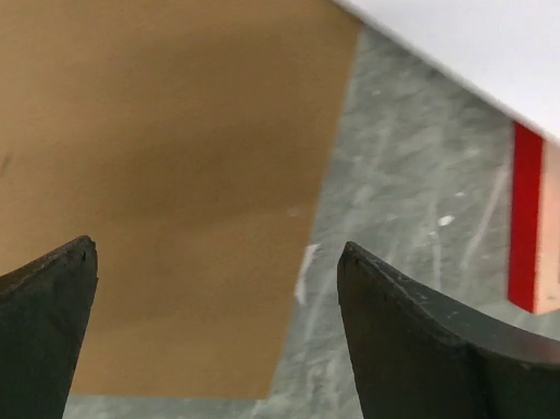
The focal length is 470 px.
Prompt: Tell me the sideways distance I'd have to cover to line up with the white sheet @ 549,13. [inches]
Response: right 5.1

Prompt: Along the approach axis, how far is the white sheet @ 549,13 ahead of the jaws, in inches? Just the number.
Response: 3.6

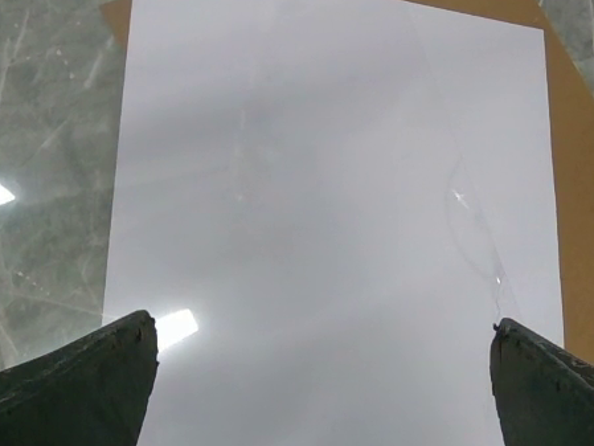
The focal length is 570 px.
Prompt: Along the approach axis, how far is the white sheet @ 334,229 ahead of the jaws, in inches? Just the number.
Response: 6.5

